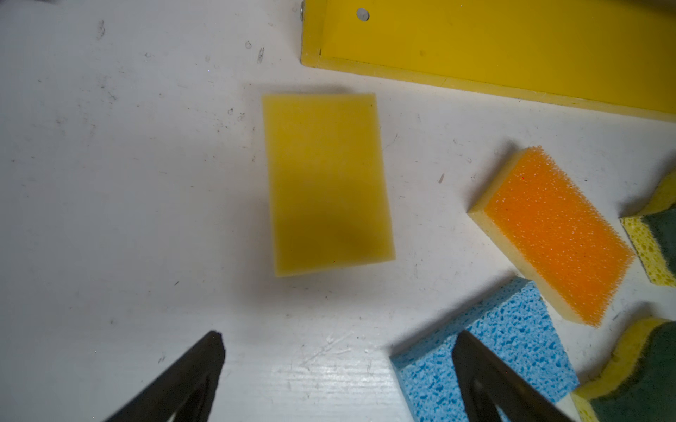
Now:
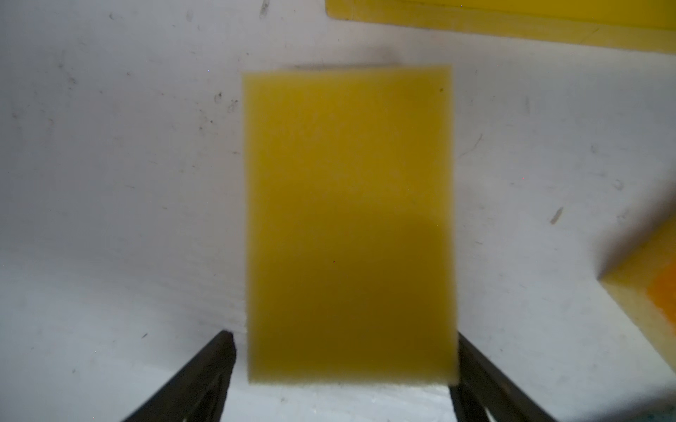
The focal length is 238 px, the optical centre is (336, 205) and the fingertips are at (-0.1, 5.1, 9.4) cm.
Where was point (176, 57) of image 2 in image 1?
[198, 84]
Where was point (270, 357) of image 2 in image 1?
[289, 261]
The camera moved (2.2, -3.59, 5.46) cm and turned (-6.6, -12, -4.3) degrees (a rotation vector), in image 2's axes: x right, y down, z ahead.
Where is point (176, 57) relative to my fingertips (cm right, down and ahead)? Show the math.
Same point in image 1: (198, 84)
Lens distortion: small
Without the rotation = (198, 84) rotated by (6.6, 12, 4.3) degrees = (261, 52)
Shift in x = 261 − 176 = 85 px
Pixels from centre = 261 − 336 = -75 px
Depth = (focal length × move right − pixels from centre × move ahead) ÷ shift = (238 × 2.2 − (-75) × 5.46) ÷ 85 = (523.6 − (-409.5)) ÷ 85 = 933.1 ÷ 85 = 11.0 cm
Right of the camera ≈ -7.4 cm
Down from the camera ≈ -6.4 cm
Offset = (right, down, depth) − fingertips = (-7.4, -6.4, 11.0) − (-0.1, 5.1, 9.4) = (-7.3, -11.5, 1.6) cm
Would the fingertips close on that exact spot? no
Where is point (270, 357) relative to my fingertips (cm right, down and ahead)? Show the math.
Same point in image 1: (289, 261)
Lens distortion: small
Without the rotation = (289, 261) rotated by (6.6, 12, 4.3) degrees = (337, 230)
Shift in y = 230 − 357 = -127 px
Pixels from centre = 230 − 205 = 25 px
Depth = (focal length × move down − pixels from centre × move ahead) ÷ shift = (238 × (-3.59) − 25 × 5.46) ÷ (-127) = (-854.42 − 136.5) ÷ (-127) = -990.92 ÷ (-127) = 7.8 cm
Right of the camera ≈ -2.2 cm
Down from the camera ≈ 4.6 cm
Offset = (right, down, depth) − fingertips = (-2.2, 4.6, 7.8) − (-0.1, 5.1, 9.4) = (-2.1, -0.5, -1.6) cm
Would the fingertips close on that exact spot? maybe
